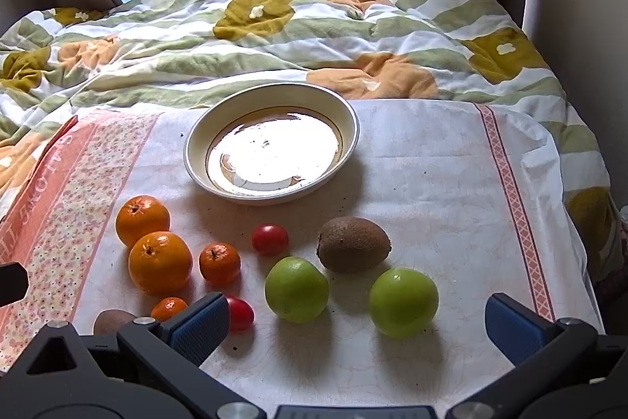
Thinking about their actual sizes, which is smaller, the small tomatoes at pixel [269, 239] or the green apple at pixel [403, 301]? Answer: the small tomatoes
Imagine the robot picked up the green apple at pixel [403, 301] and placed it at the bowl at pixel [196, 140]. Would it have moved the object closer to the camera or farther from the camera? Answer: farther
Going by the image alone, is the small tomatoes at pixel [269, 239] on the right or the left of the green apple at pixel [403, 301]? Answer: left
